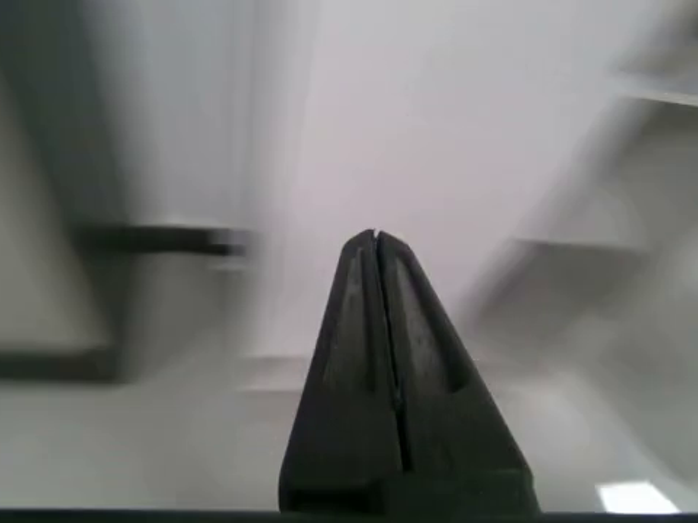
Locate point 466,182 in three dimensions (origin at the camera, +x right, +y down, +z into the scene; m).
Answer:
(0.081, -0.055, 0.333)

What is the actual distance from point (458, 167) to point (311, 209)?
0.105 meters

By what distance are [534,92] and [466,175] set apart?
6.6 centimetres

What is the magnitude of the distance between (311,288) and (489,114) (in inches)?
7.78

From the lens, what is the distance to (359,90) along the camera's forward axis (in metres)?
0.280

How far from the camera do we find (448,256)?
1.298 feet

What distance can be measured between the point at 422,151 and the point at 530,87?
2.88 inches

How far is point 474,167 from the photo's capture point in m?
0.324

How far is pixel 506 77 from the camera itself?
280mm

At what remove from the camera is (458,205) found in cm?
35.0

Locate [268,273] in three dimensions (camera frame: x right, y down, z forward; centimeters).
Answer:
(-6.6, 1.0, 39.0)

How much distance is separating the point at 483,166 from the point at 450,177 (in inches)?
0.91

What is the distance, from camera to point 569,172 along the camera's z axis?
1.124 feet

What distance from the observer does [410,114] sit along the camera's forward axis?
0.291m

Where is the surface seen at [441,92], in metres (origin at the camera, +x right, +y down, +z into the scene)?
(0.054, -0.099, 0.281)

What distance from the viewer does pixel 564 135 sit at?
1.053 ft

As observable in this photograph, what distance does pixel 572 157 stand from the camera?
0.332 meters
